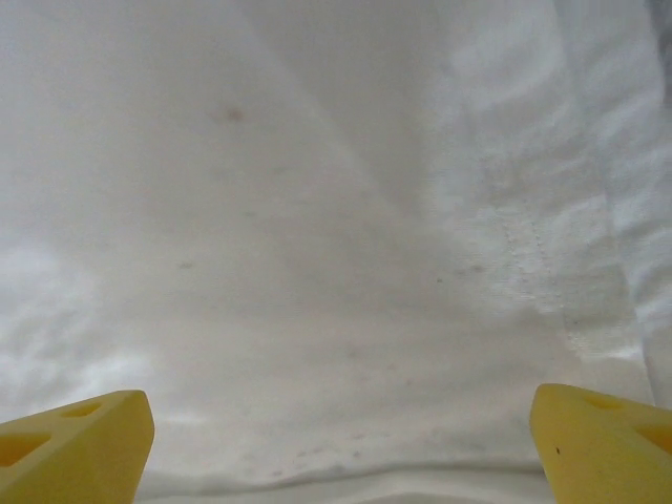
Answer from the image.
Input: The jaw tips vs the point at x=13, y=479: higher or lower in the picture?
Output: higher
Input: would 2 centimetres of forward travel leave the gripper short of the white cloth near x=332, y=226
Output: yes
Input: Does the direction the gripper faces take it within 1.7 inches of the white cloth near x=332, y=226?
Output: yes
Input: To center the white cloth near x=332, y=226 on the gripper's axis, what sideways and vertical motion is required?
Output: 0.2 centimetres left / 3.0 centimetres up
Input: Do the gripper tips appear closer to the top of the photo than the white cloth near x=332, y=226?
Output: no
